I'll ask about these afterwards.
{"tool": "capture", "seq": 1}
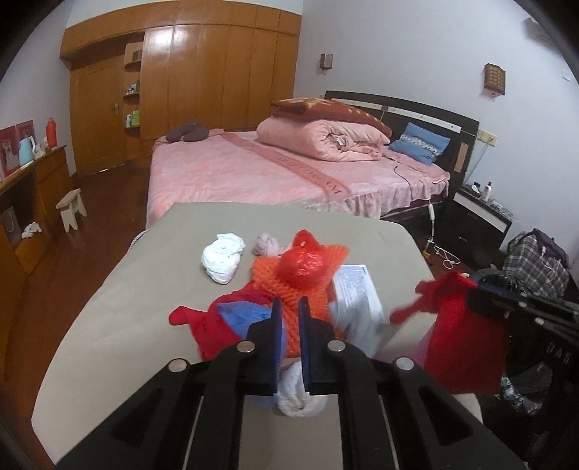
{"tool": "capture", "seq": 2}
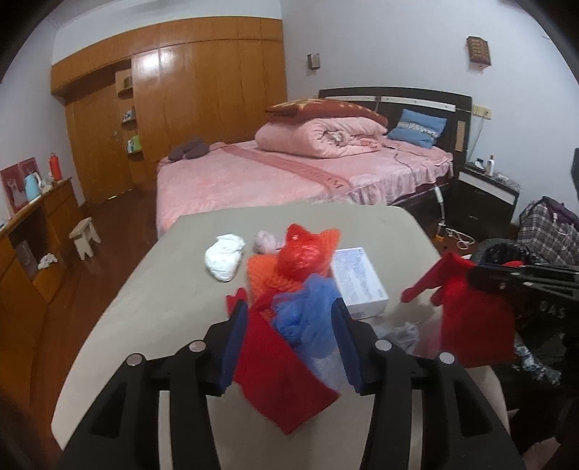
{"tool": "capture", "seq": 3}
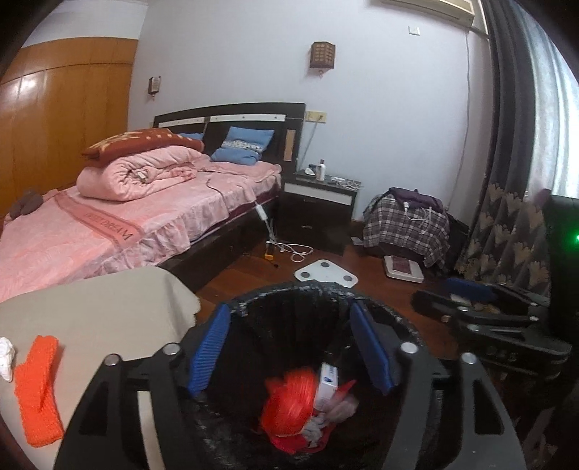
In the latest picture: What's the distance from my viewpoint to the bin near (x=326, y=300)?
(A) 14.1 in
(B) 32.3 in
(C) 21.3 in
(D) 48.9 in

(A) 14.1 in

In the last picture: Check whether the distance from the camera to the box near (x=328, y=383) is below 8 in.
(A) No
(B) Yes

(A) No

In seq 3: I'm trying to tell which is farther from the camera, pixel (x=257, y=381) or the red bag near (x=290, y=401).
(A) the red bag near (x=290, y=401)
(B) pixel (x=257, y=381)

(B) pixel (x=257, y=381)

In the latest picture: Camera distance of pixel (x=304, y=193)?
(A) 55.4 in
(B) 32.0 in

(A) 55.4 in

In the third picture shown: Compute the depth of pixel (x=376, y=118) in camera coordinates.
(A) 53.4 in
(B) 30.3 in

(A) 53.4 in

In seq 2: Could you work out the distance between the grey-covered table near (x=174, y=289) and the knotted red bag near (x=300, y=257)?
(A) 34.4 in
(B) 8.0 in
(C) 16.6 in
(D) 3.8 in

(B) 8.0 in

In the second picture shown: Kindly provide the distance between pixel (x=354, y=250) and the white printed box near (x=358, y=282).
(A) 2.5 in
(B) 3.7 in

(A) 2.5 in

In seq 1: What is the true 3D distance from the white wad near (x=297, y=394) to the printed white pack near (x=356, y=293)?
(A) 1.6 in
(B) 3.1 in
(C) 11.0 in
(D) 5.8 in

(D) 5.8 in

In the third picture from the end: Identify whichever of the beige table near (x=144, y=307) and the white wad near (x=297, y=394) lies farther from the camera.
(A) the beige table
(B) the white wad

(A) the beige table

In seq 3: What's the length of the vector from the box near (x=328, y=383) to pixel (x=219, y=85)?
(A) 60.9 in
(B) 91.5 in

(B) 91.5 in

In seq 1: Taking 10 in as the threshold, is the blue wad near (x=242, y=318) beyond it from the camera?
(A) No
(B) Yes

(A) No

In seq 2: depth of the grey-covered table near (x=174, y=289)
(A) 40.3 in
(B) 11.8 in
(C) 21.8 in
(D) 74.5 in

(B) 11.8 in

